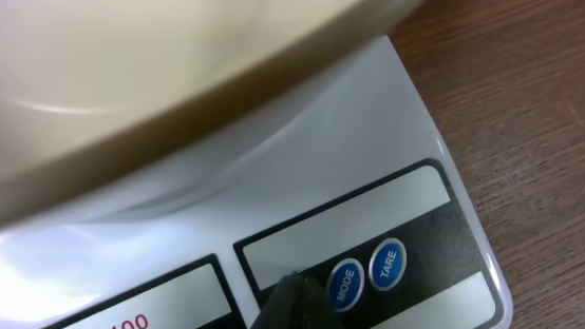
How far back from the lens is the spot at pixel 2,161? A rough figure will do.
10 centimeters
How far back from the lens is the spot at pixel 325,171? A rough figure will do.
10 centimeters
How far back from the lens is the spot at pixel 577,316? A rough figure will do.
12 centimeters
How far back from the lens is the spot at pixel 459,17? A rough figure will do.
14 centimeters
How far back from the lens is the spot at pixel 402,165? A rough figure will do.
10 centimeters
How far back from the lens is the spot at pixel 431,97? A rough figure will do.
13 centimeters
